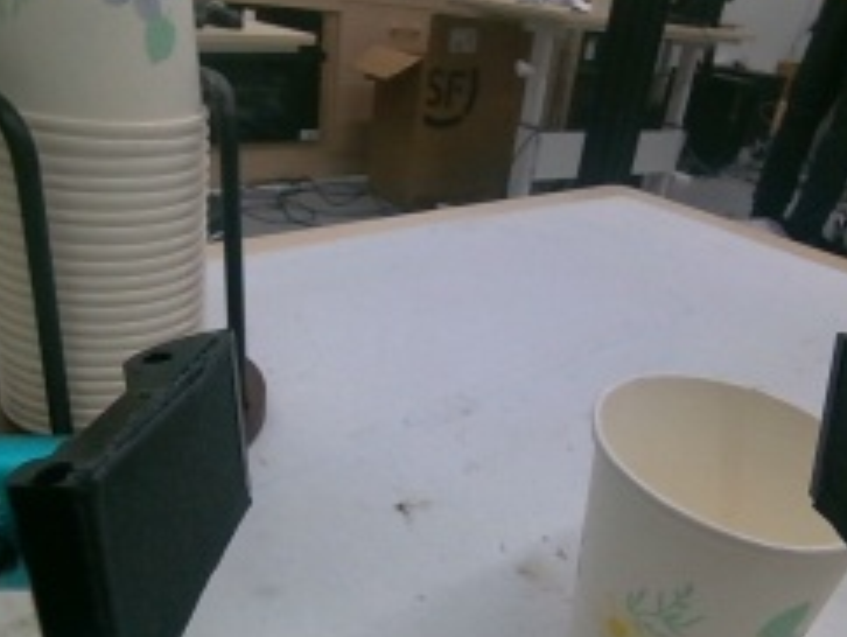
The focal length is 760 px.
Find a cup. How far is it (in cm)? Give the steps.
Pixel: (701, 582)
Opposite edges: (579, 553), (836, 586)
Span in the image = √((836 - 579)² + (586 - 553)²) = 259 px
Actual span ≈ 5.9 cm
Depth = focal length · actual span / span in the image = 760 · 5.9 / 259 = 17.3 cm
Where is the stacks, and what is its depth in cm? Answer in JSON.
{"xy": [96, 194], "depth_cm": 22.7}
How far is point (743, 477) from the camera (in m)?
0.218
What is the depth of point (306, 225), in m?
2.448
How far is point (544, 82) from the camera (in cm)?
228.4
